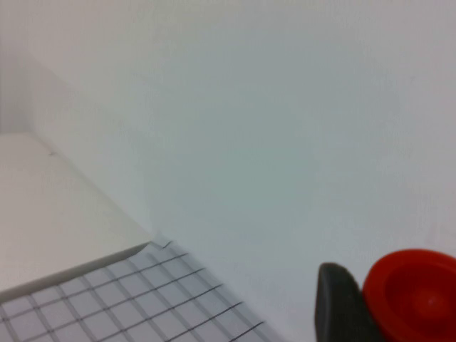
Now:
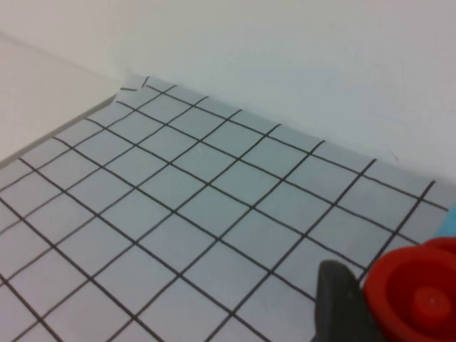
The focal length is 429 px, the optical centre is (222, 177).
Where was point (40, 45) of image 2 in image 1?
[104, 192]
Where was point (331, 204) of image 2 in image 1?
out of view
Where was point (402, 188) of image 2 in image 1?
out of view
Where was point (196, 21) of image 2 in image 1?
[212, 227]
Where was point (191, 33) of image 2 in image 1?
[207, 231]
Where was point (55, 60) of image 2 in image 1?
[111, 205]
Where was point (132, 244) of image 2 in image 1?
out of view
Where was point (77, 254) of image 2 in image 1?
out of view
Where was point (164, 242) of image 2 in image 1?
out of view
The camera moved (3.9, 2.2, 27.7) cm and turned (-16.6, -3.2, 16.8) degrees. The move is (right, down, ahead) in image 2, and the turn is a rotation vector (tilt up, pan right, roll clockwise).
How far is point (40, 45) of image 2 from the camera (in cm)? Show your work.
Same point in image 1: (104, 192)
Lens distortion: small
Without the rotation = (104, 192) rotated by (16.6, 3.2, -16.8) degrees = (118, 99)
Parallax in x = 118 − 40 = 78 px
Pixels from centre = 118 − 222 = -104 px
Depth = (focal length × move right − pixels from centre × move ahead) ÷ parallax = (429 × 3.9 − (-104) × 27.7) ÷ 78 = (1673.1 − (-2880.8)) ÷ 78 = 4553.9 ÷ 78 = 58.4 cm
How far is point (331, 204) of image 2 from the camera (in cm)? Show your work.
Same point in image 1: out of view, so can't triangulate
Depth by eye ≈ 32.1 cm
